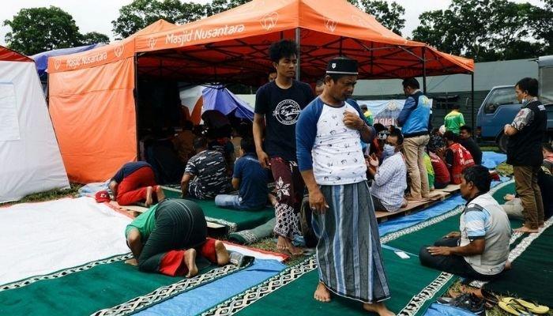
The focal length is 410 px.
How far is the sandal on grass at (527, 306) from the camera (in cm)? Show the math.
Endpoints: (499, 299), (547, 313)
Physical span ≈ 33.0 cm
Apparent span = sqrt((547 - 499)^2 + (313 - 299)^2) = 50 px
Distance = focal length * physical span / apparent span = 410 * 33.0 / 50 = 270.6 cm
